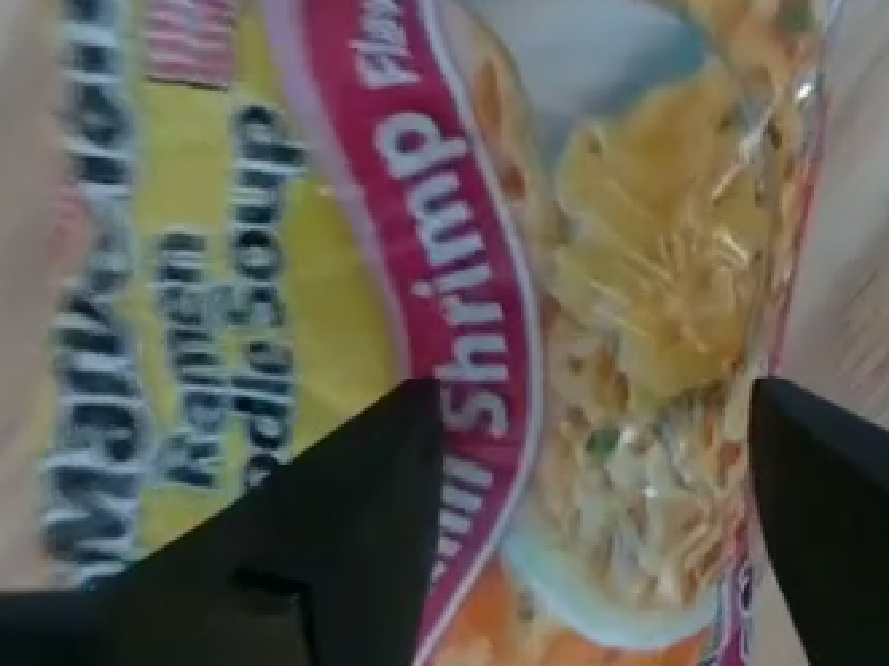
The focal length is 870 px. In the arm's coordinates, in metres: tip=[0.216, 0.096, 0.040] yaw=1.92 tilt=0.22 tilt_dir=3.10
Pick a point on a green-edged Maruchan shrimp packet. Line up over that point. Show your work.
Green-edged Maruchan shrimp packet: pixel (455, 237)
Spot straight below the gripper: (593, 414)
Offset right in the picture ≈ -0.017 m
Offset up in the picture ≈ 0.024 m
Picture right, in the arm's axes = (cos(yaw), sin(yaw)) = (cos(1.92), sin(1.92)) = (-0.342, 0.940)
Picture up, in the arm's axes = (-sin(yaw), cos(yaw)) = (-0.940, -0.342)
Move = offset right × picture right + offset up × picture up = -0.017 × (-0.342, 0.940) + 0.024 × (-0.940, -0.342) = (-0.017, -0.024) m
Goal = tip + move = (0.216, 0.096) + (-0.017, -0.024) = (0.199, 0.072) m
Length of the move = √((-0.017)² + (-0.024)²) = 0.029 m
Lined up before moving (within 0.02 m)? 0.029 ≥ 0.02, so no
